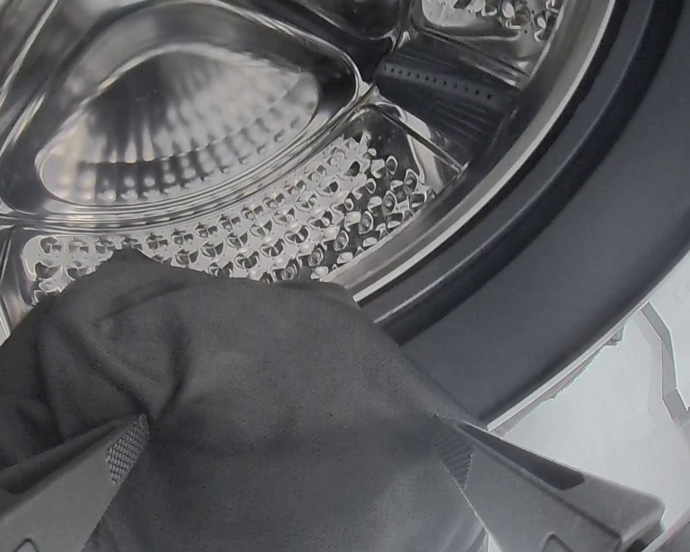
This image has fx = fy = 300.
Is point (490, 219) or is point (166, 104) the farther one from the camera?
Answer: Point (166, 104).
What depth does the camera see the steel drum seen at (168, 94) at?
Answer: 19.8 cm.
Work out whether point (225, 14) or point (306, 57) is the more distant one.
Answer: Point (306, 57).
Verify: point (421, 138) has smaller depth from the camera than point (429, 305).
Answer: No.
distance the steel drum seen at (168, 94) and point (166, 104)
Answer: 1.1 cm.
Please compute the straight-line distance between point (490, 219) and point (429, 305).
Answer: 4.7 cm.
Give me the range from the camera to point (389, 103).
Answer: 29.5 cm.
